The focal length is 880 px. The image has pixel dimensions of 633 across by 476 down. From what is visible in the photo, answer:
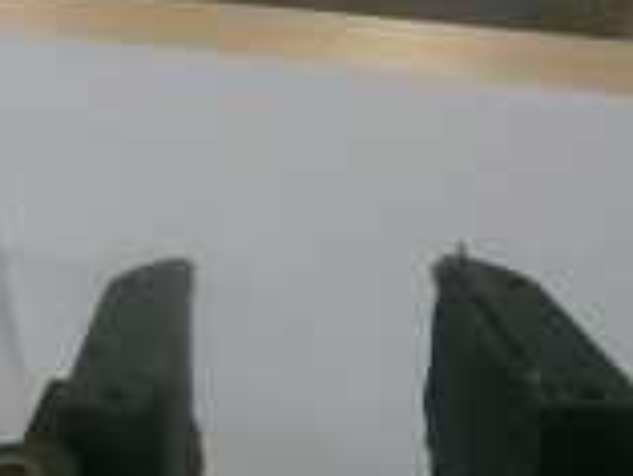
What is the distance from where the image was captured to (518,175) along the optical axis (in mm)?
309

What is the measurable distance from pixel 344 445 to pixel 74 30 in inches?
11.72

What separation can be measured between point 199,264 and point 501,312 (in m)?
0.186

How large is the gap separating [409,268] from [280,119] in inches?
3.69

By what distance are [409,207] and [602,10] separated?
185.6 centimetres

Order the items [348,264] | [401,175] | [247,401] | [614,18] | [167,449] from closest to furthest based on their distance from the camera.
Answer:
1. [167,449]
2. [247,401]
3. [348,264]
4. [401,175]
5. [614,18]

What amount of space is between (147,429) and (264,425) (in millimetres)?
150

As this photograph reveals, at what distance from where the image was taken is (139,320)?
0.288 ft

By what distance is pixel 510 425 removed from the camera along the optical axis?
78 millimetres

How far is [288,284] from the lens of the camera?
0.260m

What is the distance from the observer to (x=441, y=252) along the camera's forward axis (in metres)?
0.275

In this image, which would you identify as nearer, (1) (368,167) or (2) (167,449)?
(2) (167,449)

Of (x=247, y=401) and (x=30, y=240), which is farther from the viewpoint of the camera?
(x=30, y=240)

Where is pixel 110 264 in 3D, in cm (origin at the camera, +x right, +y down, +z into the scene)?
(-6.3, 0.8, 26.4)

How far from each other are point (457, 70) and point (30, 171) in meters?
0.202

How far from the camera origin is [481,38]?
43.6 centimetres

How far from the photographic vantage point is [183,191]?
29.6cm

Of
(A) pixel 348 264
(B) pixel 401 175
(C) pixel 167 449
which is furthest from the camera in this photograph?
(B) pixel 401 175

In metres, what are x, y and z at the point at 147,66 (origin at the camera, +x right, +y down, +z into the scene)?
(-0.071, -0.071, 0.363)

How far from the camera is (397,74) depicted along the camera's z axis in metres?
0.363

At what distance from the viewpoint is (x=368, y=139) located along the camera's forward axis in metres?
0.324

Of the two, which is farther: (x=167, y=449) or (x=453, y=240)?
(x=453, y=240)

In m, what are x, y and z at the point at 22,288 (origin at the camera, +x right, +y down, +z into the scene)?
(-0.088, 0.015, 0.255)
